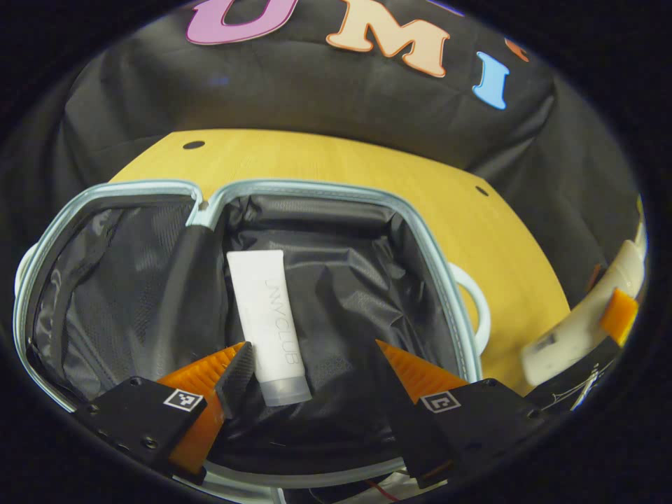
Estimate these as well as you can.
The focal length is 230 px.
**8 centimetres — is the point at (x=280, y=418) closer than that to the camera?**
no

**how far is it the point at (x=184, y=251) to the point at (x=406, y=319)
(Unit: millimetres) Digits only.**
209

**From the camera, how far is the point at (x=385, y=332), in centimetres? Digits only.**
20.2

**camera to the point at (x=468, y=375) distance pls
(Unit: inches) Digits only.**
5.1

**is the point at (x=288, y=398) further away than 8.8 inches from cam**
no

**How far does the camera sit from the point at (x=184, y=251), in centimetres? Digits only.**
13.5

